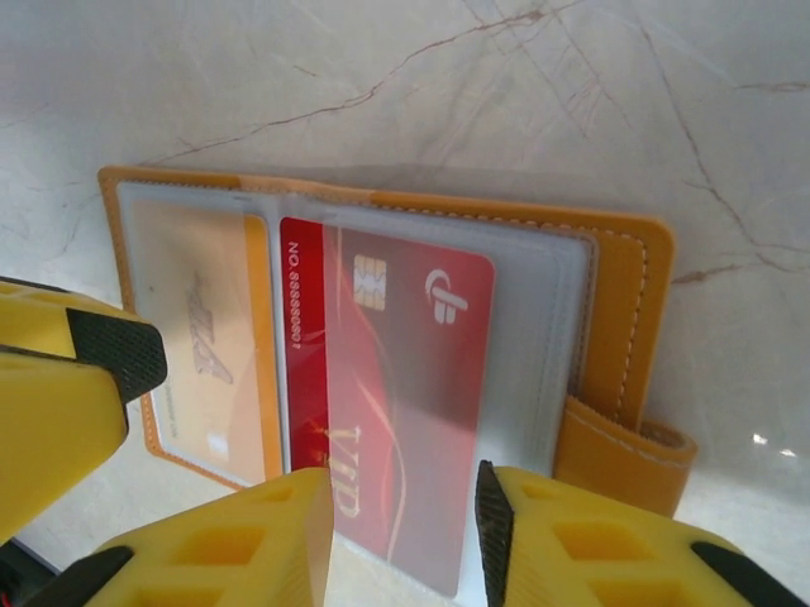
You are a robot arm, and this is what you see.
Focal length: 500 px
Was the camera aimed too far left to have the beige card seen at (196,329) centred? no
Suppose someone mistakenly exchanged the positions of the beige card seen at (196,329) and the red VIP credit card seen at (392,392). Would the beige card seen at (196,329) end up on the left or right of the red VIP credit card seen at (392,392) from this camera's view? right
